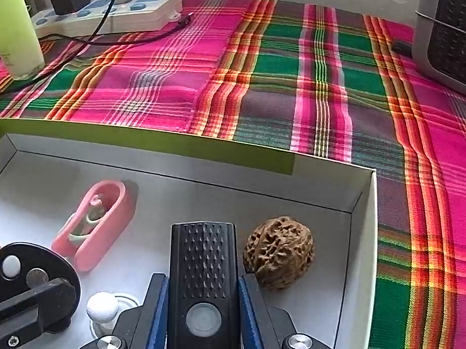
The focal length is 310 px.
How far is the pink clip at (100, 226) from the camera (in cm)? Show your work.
Physical span ≈ 2.5 cm
Edges: (77, 208), (116, 238)
Apparent span = √((116 - 77)² + (238 - 208)²) = 49 px
Depth = focal length · physical span / apparent span = 310 · 2.5 / 49 = 15.8 cm
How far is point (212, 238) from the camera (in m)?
0.124
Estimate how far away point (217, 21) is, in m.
0.303
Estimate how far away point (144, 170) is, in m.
0.178
